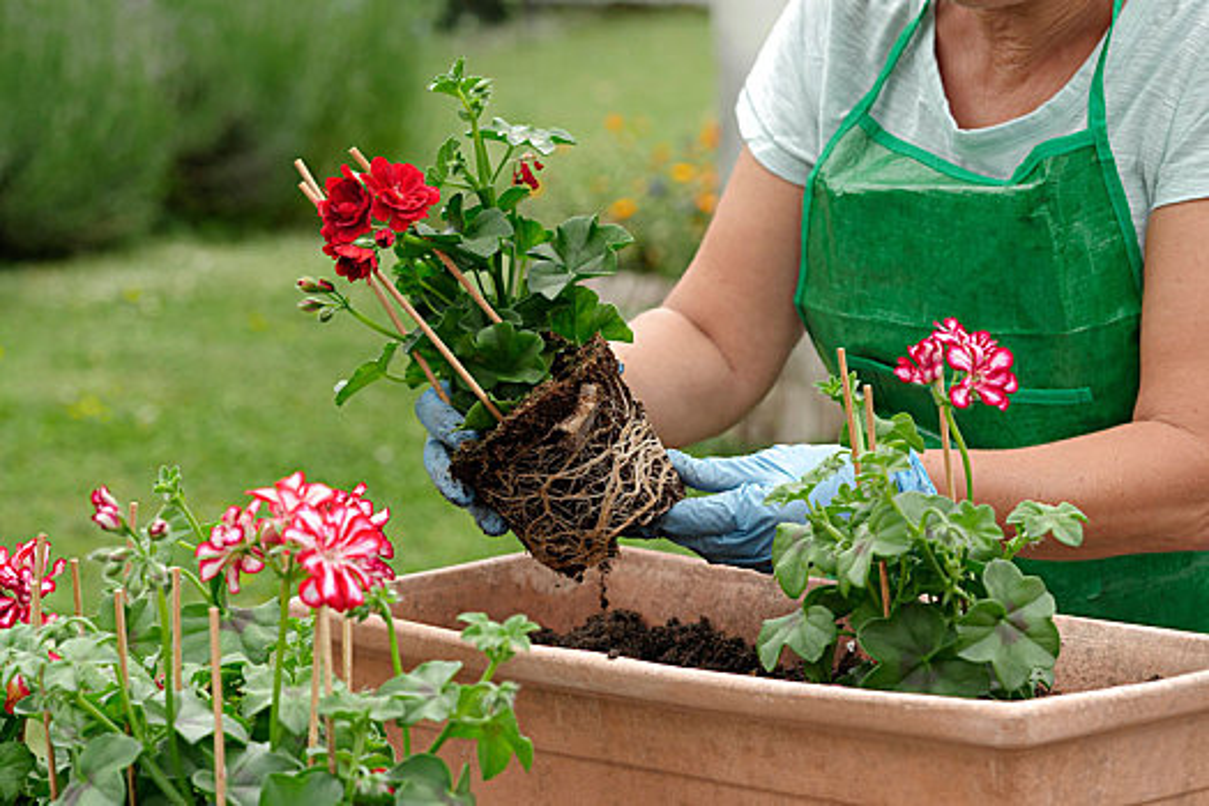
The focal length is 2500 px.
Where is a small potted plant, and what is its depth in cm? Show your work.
Position in the image: (503, 328)
Opposite edges: (434, 79), (613, 553)
Apparent span = sqrt((613 - 434)^2 + (553 - 79)^2) = 507 px
Real span: about 32.2 cm
Distance from the camera = focal length * real span / apparent span = 2500 * 32.2 / 507 = 158.8 cm
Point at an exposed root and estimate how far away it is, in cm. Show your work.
Position in the image: (574, 466)
Opposite edges: (533, 553), (616, 360)
Apparent span = sqrt((616 - 533)^2 + (553 - 360)^2) = 210 px
Real span: about 13.5 cm
Distance from the camera = focal length * real span / apparent span = 2500 * 13.5 / 210 = 160.7 cm
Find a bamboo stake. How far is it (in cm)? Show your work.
Position in the image: (873, 445)
Opposite edges: (867, 385), (887, 618)
Apparent span = sqrt((887 - 867)^2 + (618 - 385)^2) = 234 px
Real span: about 13.2 cm
Distance from the camera = focal length * real span / apparent span = 2500 * 13.2 / 234 = 141.0 cm
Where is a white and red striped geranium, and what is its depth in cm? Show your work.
Position in the image: (307, 540)
Opposite edges: (213, 533), (392, 549)
Apparent span = sqrt((392 - 213)^2 + (549 - 533)^2) = 180 px
Real span: about 9.1 cm
Distance from the camera = focal length * real span / apparent span = 2500 * 9.1 / 180 = 126.4 cm
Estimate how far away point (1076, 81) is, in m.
1.80
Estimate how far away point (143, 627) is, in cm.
145.3
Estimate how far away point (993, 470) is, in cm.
168.4
